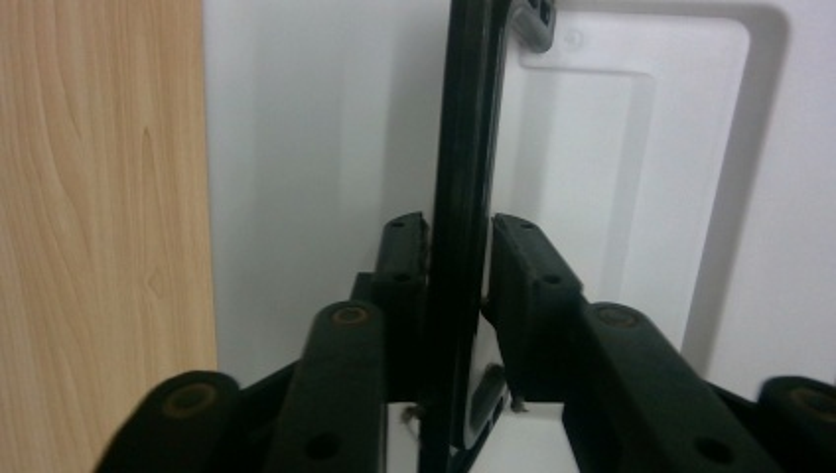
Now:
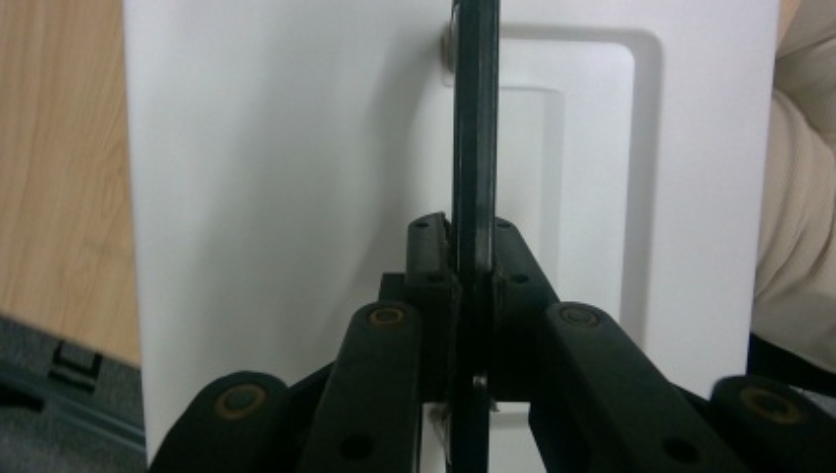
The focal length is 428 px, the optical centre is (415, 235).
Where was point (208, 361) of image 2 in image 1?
out of view
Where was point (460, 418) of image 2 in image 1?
on the gripper
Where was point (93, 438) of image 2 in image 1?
out of view
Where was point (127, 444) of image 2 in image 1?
out of view
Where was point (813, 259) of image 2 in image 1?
out of view
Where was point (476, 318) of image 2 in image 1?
moved
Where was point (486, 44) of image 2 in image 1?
moved
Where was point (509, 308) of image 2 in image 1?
on the gripper
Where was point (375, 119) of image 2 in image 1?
out of view
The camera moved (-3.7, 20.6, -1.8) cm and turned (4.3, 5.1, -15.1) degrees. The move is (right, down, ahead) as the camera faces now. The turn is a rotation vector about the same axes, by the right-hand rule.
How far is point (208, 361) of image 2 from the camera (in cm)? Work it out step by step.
Same point in image 1: out of view, so can't triangulate
Depth ≈ 18.0 cm
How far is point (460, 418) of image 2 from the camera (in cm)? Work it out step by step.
Same point in image 1: it moves with the camera, so can't triangulate
Depth ≈ 8.5 cm
